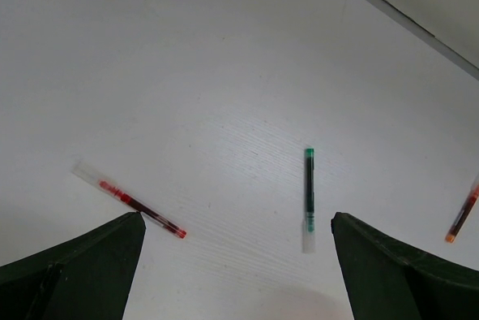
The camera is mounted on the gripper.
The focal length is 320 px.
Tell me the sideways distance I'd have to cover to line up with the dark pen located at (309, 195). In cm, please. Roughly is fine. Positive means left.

-9

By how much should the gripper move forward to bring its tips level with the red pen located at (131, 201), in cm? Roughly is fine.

13

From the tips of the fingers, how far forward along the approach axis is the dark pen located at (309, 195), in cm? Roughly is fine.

18

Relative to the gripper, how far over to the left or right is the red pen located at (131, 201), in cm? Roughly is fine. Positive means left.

13

